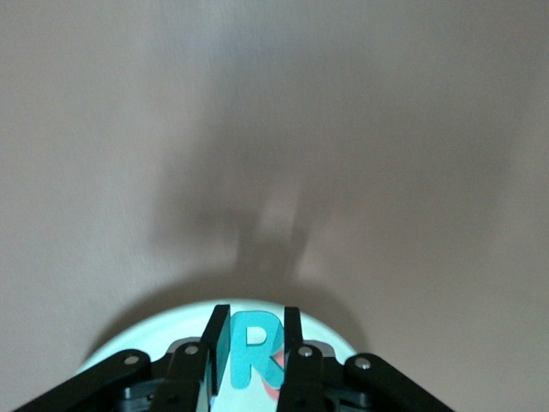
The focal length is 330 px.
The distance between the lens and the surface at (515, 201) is 23.3 cm.
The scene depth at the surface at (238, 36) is 18.8 cm.
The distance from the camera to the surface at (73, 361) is 19.8 cm.
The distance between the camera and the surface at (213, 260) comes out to 20.3 cm.
